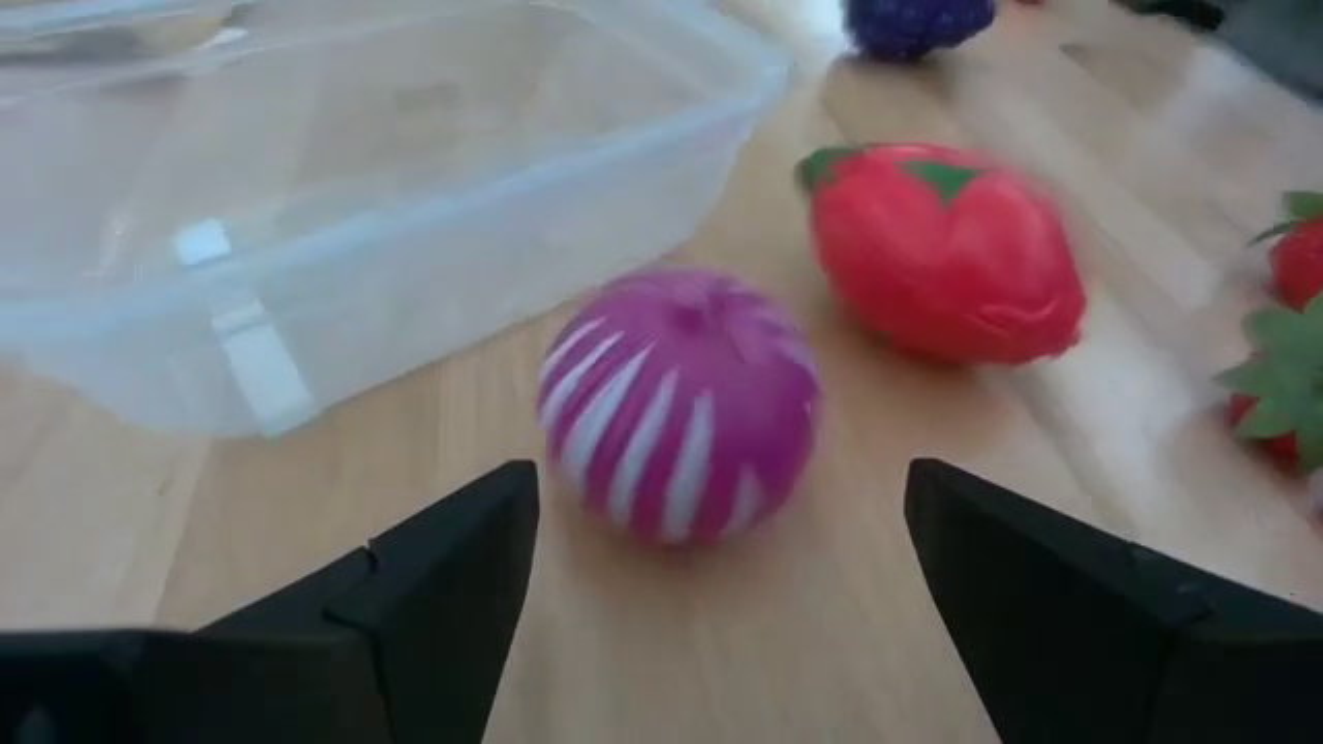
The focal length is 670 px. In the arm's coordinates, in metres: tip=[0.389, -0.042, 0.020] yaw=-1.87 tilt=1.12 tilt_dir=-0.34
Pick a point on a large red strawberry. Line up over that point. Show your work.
Large red strawberry: at (949, 246)
Going straight down, the gripper lands at: (724, 513)
Error right in the picture ≈ 0.049 m
Error up in the picture ≈ 0.057 m
Picture right, in the arm's axes = (cos(yaw), sin(yaw)) = (cos(-1.87), sin(-1.87)) = (-0.295, -0.956)
Picture up, in the arm's axes = (-sin(yaw), cos(yaw)) = (0.956, -0.295)
Move = error right · picture right + error up · picture up = 0.049 · (-0.295, -0.956) + 0.057 · (0.956, -0.295) = (0.040, -0.064) m
Target = tip + move = (0.389, -0.042) + (0.040, -0.064) = (0.429, -0.106) m
Length of the move = √(0.040² + (-0.064)²) = 0.075 m
Lined up before the move (within 0.02 m)? 0.075 ≥ 0.02, so no
